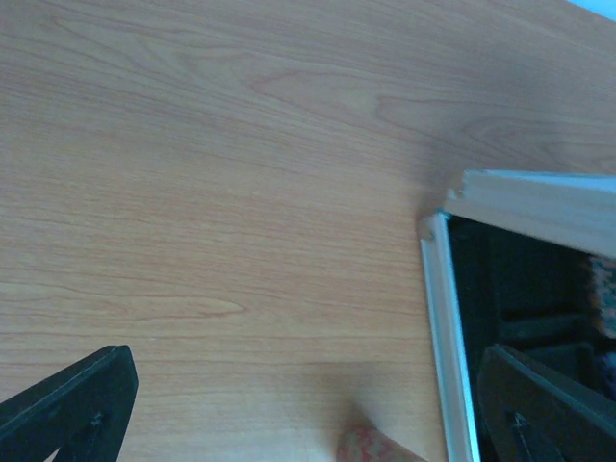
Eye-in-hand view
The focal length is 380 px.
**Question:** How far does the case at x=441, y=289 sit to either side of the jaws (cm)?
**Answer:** right by 10.0 cm

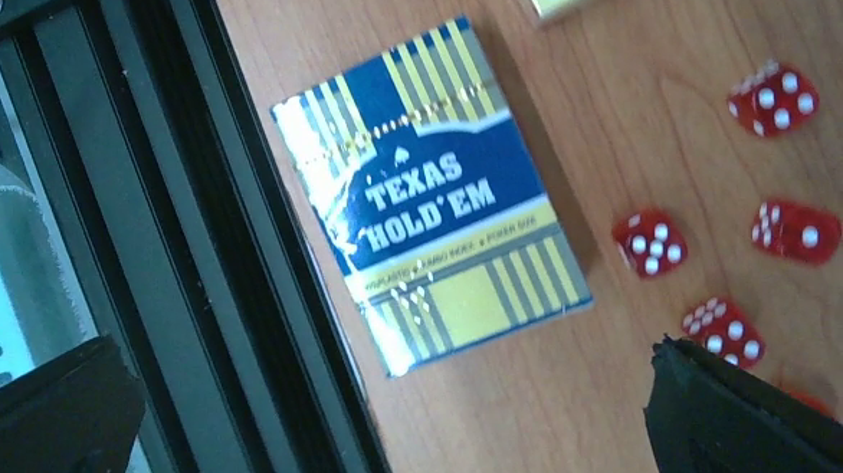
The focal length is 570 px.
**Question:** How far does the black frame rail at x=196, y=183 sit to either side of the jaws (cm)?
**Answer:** left by 7.0 cm

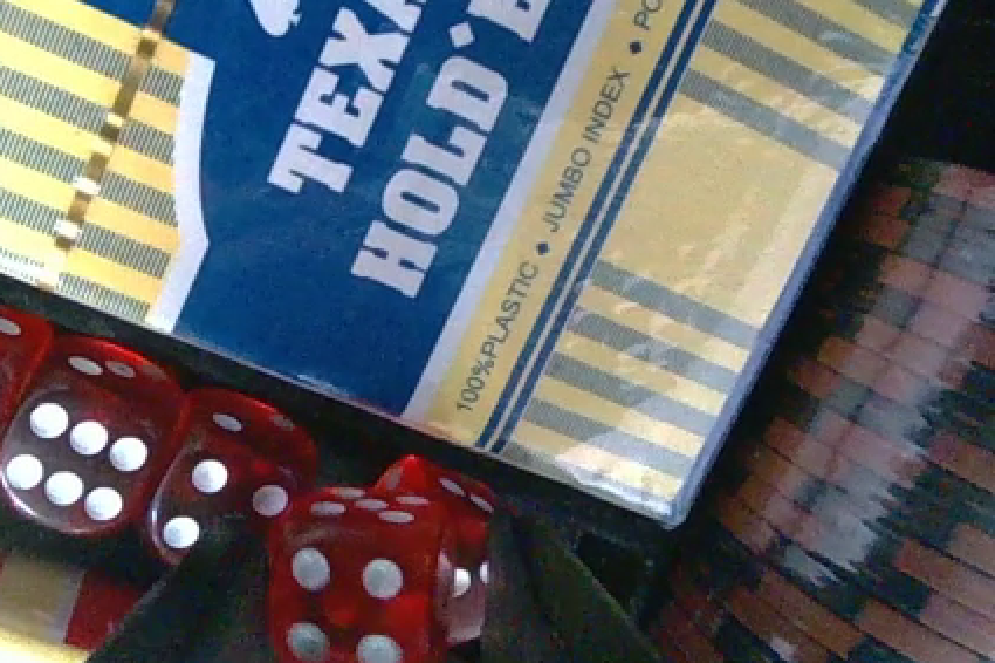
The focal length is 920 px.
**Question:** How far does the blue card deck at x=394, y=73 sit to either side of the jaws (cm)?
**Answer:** right by 0.1 cm

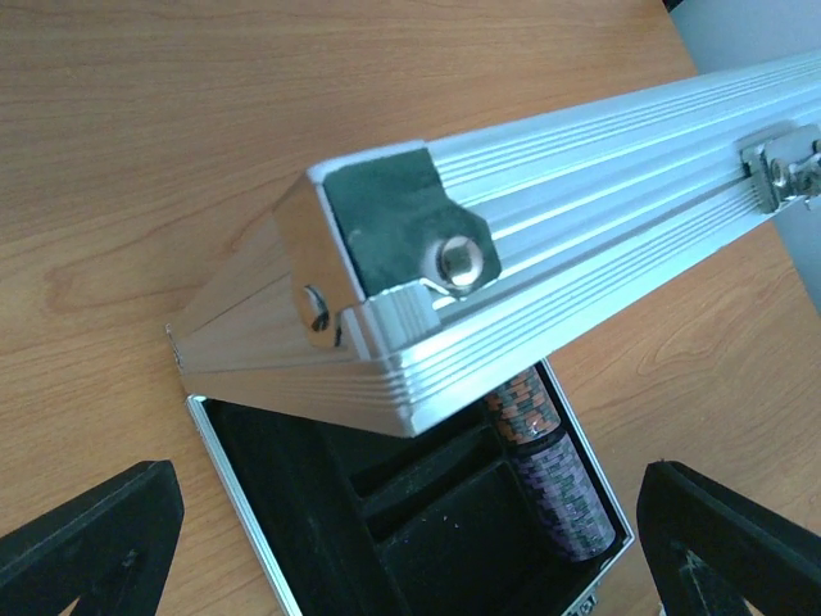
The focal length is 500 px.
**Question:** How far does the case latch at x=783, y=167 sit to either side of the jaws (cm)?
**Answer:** right by 7.3 cm

